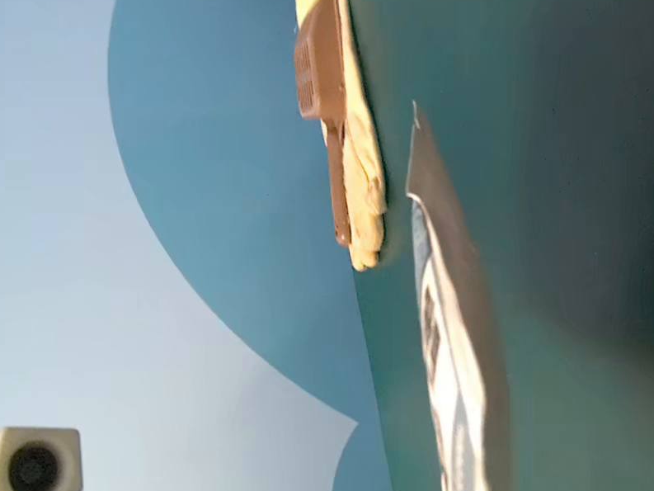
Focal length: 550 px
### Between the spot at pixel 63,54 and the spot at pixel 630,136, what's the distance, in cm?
~58.4 cm

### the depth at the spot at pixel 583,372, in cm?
~16.8 cm

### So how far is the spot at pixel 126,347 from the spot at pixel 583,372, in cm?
~48.2 cm

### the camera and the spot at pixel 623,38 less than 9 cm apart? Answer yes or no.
no

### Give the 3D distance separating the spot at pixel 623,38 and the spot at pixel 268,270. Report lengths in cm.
~47.5 cm

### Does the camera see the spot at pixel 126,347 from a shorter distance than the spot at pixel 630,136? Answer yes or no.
no

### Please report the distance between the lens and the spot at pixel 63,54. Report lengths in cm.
~60.7 cm

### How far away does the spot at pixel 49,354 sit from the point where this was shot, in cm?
~56.4 cm

